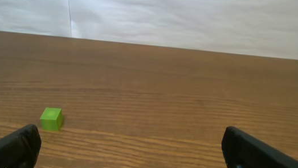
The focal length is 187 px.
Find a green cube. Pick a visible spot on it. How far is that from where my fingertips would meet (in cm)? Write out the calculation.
Where the fingertips would meet: pixel (130, 135), depth ≈ 9.9 cm
Green cube: pixel (51, 118), depth ≈ 29.5 cm
Ahead = object depth − fingertip depth = 29.5 − 9.9 = 19.6 cm
Right of the fingertips ≈ -12.4 cm
Down from the fingertips ≈ 3.4 cm
Total distance = √(ahead² + right² + down²) = √(19.6² + (-12.4)² + 3.4²) = 23.4 cm
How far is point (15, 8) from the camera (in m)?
0.601
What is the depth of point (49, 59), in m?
0.507
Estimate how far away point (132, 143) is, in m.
0.297
